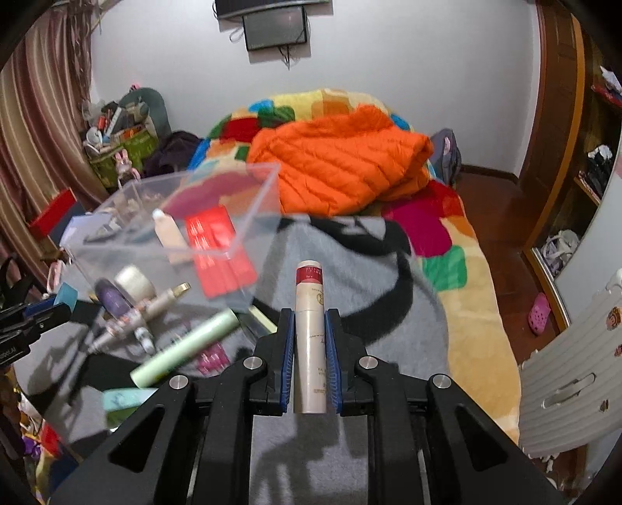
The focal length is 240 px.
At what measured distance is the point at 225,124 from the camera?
0.766 metres

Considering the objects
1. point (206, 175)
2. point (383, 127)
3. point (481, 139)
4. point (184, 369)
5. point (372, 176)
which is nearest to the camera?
point (184, 369)

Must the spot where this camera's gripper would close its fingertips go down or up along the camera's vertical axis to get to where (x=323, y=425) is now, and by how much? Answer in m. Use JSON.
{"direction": "down", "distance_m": 0.075}

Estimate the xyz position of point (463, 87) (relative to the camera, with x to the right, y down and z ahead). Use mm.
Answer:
(1162, -1259, 1137)

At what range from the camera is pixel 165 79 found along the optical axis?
1.221m

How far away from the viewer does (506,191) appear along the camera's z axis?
1476 mm

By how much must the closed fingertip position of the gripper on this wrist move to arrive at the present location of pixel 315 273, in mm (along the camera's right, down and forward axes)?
(4, -28, 2)

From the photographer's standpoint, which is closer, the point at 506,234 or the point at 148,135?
the point at 506,234

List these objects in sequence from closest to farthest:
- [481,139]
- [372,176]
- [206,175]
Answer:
[206,175] → [372,176] → [481,139]

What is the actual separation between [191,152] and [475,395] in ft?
3.855

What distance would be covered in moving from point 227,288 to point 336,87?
1.693 m

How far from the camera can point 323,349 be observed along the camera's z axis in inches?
4.12

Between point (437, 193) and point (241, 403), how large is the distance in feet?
2.098

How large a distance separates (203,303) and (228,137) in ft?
2.448

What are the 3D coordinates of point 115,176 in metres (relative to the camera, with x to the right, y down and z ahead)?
(-1.498, -0.644, 1.367)

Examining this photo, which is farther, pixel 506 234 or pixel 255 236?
pixel 506 234

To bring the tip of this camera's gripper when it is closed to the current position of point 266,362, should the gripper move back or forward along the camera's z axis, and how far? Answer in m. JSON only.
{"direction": "back", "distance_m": 0.052}

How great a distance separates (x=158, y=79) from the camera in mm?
1203

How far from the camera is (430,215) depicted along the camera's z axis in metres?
0.490

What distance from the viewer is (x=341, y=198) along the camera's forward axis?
0.446 meters

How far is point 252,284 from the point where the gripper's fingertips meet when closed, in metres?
0.096

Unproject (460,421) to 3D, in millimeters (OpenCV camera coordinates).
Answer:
(46, 48, 47)

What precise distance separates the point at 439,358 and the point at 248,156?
66.9 centimetres

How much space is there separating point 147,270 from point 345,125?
57.9 cm

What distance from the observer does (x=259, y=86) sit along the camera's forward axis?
1.353 m

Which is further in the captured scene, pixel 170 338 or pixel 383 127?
pixel 383 127

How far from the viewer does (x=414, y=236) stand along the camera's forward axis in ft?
1.472
